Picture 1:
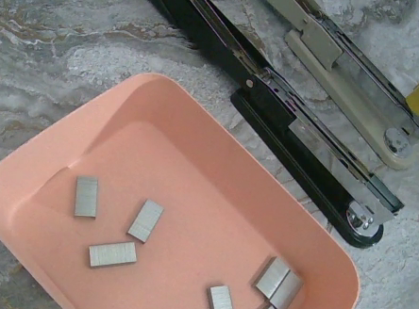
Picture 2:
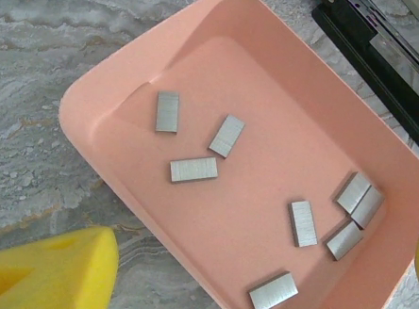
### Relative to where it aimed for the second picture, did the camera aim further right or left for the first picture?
Right.

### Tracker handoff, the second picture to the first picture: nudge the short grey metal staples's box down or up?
Down.

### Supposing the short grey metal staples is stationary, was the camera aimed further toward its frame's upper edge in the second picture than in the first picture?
No.

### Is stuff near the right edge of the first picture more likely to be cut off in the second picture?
Yes.

